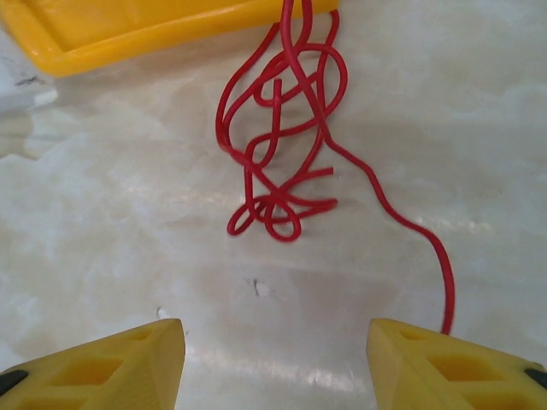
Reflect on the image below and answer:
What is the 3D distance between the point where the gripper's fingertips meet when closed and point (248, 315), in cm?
6.2

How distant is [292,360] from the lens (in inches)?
5.88

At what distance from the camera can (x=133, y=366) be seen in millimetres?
65

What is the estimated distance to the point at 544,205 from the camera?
0.417 ft

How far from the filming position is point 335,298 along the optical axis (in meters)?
0.145

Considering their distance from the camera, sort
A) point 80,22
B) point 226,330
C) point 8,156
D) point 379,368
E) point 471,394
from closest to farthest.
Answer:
point 471,394 < point 379,368 < point 80,22 < point 226,330 < point 8,156

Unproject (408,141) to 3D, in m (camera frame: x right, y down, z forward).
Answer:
(0.055, -0.027, 0.136)

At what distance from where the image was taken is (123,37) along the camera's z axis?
0.403ft

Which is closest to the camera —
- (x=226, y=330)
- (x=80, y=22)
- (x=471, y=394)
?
(x=471, y=394)

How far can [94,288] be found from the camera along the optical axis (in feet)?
0.555

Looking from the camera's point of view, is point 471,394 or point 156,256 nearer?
point 471,394

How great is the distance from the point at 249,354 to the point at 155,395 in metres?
0.086

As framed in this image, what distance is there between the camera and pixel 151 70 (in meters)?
0.159

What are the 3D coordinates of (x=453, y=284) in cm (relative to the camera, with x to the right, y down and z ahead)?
(7.3, 3.0, 13.5)

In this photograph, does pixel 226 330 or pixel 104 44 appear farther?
pixel 226 330

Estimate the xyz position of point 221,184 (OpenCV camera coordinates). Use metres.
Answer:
(-0.024, -0.011, 0.153)

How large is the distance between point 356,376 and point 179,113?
0.142 meters

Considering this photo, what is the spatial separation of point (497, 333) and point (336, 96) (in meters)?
0.115

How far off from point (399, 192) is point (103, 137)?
0.464ft

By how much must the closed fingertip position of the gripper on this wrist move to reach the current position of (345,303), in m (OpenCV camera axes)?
(0.030, 0.005, 0.050)

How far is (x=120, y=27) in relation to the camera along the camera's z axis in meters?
0.121

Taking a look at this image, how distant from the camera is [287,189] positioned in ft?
0.478

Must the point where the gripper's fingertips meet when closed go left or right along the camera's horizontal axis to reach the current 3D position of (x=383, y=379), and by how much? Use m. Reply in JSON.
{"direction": "right", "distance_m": 0.027}

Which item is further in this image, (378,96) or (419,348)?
(378,96)

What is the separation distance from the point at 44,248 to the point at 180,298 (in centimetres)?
8.1

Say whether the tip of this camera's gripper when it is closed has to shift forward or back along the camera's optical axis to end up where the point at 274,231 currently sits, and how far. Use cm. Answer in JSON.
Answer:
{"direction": "forward", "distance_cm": 5.5}

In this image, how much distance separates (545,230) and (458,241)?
31 mm
